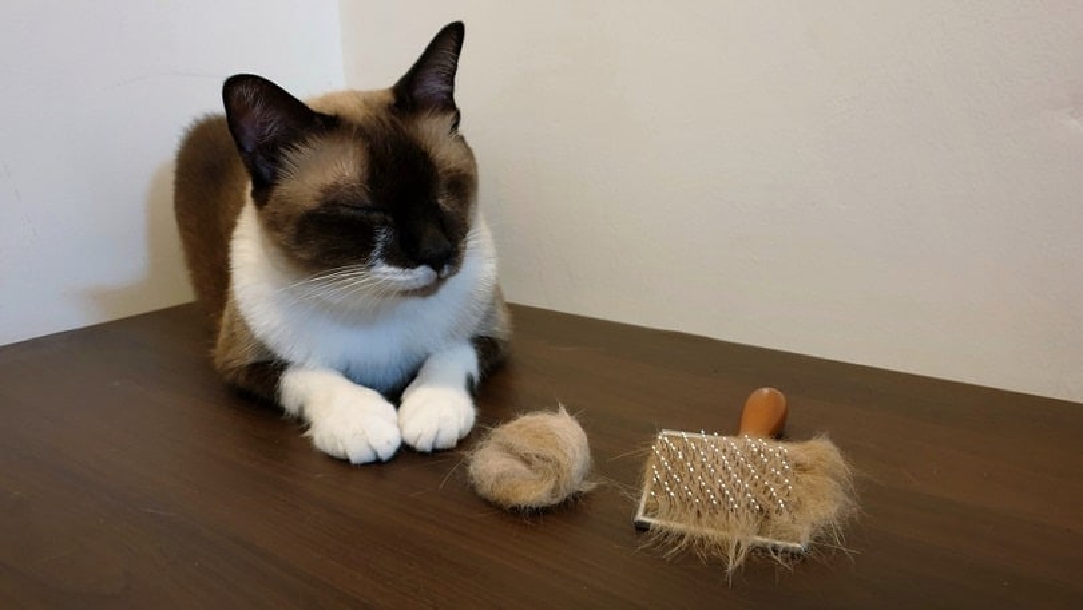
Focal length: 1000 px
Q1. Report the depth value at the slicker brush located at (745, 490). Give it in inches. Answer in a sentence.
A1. The depth of the slicker brush located at (745, 490) is 21.0 in.

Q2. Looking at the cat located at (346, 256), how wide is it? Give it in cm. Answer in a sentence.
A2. The cat located at (346, 256) has a width of 19.7 cm.

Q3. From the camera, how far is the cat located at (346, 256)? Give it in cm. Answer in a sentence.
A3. The estimated depth of the cat located at (346, 256) from the camera is 62.2 cm.

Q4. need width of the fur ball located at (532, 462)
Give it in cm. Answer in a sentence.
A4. A gripper closing on the fur ball located at (532, 462) needs an opening of about 7.0 cm.

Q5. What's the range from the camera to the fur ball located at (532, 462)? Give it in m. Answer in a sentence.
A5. The fur ball located at (532, 462) appears at a camera distance of 0.567 m.

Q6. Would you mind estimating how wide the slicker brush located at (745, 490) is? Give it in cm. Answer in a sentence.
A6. Edge to edge, the slicker brush located at (745, 490) spans 8.8 cm.

